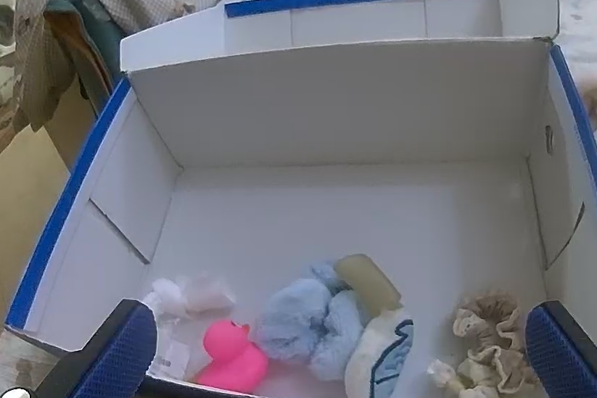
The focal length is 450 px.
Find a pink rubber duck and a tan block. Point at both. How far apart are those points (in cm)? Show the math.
Pink rubber duck: pixel (231, 353), depth ≈ 25.0 cm
Tan block: pixel (368, 280), depth ≈ 26.8 cm
Offset in the image plane ≈ 9.4 cm
Depth offset = 26.8 - 25.0 = 1.8 cm
Total distance = sqrt(offset in the image plane^2 + depth offset^2) = sqrt(9.4^2 + 1.8^2) = 9.6 cm
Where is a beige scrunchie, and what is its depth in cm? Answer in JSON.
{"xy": [497, 339], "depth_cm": 25.6}
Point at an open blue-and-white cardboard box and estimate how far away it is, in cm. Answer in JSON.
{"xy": [347, 82], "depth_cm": 32.5}
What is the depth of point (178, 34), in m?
0.42
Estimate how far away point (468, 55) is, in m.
0.29
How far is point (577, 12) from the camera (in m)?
0.73
